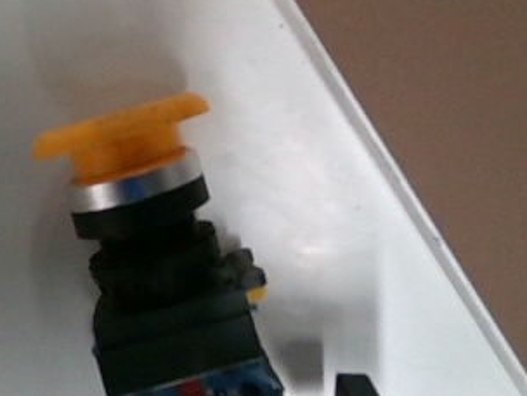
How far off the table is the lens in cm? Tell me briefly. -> The camera is at 37.3 centimeters.
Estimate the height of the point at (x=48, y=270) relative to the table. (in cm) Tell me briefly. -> Its height is 20.3 centimeters.
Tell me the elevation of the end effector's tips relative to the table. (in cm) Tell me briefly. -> I'd estimate 21.0 centimeters.
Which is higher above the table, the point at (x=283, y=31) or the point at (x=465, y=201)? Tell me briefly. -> It's the point at (x=283, y=31).
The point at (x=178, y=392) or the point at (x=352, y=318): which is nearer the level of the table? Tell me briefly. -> It's the point at (x=352, y=318).
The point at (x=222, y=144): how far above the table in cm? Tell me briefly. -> Its height is 20.8 centimeters.
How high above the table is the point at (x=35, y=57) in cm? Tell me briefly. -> It's 20.5 centimeters up.
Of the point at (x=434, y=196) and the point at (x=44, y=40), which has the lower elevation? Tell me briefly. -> The point at (x=434, y=196) is lower.
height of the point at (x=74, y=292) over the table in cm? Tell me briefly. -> It's 20.3 centimeters up.
